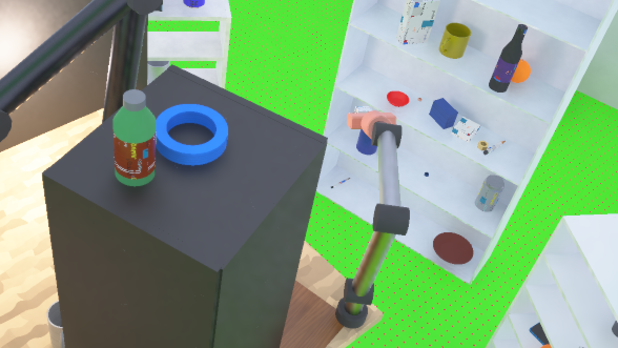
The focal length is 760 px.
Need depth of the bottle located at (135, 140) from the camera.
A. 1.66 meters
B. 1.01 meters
B
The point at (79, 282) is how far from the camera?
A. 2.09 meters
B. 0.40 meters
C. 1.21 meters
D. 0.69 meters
C
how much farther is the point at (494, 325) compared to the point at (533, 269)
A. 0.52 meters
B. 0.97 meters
A
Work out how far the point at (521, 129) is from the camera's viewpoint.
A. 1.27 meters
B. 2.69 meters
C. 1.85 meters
B
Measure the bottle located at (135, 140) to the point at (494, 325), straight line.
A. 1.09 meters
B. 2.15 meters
B
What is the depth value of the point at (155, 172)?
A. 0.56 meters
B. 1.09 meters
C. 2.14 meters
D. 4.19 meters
B
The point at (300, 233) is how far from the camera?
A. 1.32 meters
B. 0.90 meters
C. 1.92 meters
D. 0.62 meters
A
